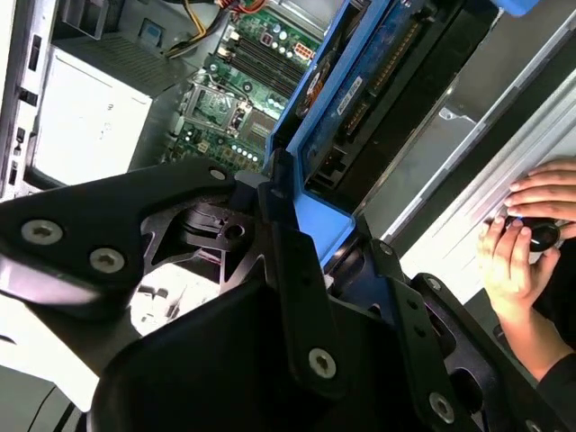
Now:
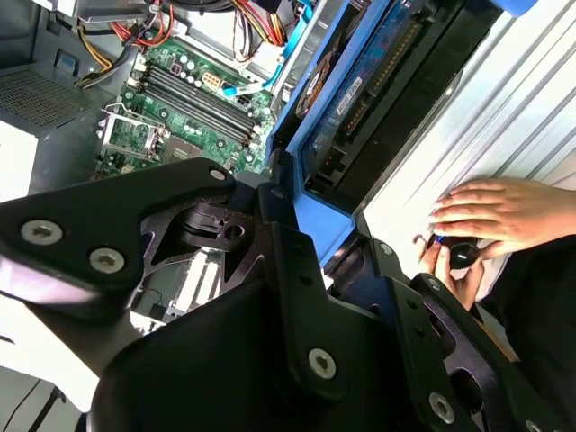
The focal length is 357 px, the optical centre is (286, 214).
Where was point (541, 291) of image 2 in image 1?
out of view
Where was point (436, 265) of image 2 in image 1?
[514, 247]
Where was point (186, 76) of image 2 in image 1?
[278, 47]
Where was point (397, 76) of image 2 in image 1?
moved
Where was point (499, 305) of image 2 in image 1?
[545, 297]
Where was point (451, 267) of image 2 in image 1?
[530, 250]
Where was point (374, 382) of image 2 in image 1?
on the gripper
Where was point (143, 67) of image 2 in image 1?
[236, 36]
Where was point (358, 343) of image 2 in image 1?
on the gripper
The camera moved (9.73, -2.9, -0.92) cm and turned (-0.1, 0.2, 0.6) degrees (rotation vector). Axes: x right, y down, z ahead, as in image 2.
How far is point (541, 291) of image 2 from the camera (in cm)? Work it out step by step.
Match in image 1: out of view, so can't triangulate
Depth by eye ≈ 67.3 cm
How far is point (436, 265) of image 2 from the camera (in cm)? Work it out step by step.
Match in image 1: (514, 247)
Lens distortion: small
Corrected for the turn = (514, 247) rotated by (0.1, -0.2, -0.6) degrees = (513, 244)
Parallax in x = 513 − 436 = 77 px
Pixels from centre = 513 − 286 = 227 px
Depth = (focal length × move right − pixels from centre × move ahead) / parallax = (357 × 9.73 − 227 × (-0.92)) / 77 = (3473.61 − (-208.84)) / 77 = 3682.45 / 77 = 47.8 cm
